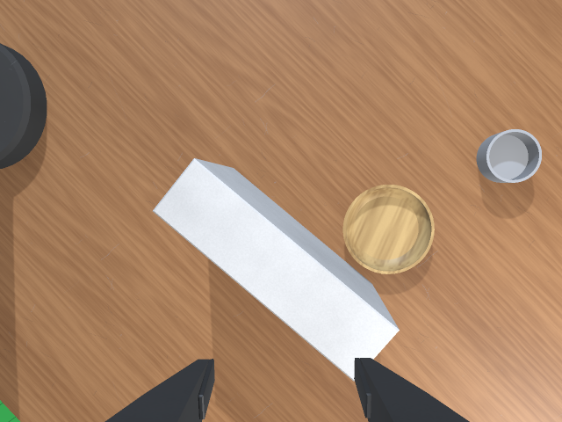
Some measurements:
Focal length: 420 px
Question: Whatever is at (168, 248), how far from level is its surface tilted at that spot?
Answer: 0°

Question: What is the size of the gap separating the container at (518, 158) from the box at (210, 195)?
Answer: 4 inches

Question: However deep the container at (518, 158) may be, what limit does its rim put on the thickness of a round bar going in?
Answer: 1 inch

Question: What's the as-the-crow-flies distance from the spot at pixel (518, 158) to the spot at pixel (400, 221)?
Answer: 3 inches

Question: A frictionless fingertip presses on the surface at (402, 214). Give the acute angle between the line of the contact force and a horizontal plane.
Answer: 90°

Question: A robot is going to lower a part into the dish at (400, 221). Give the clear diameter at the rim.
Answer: 2 inches

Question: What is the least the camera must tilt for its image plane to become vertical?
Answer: 84°

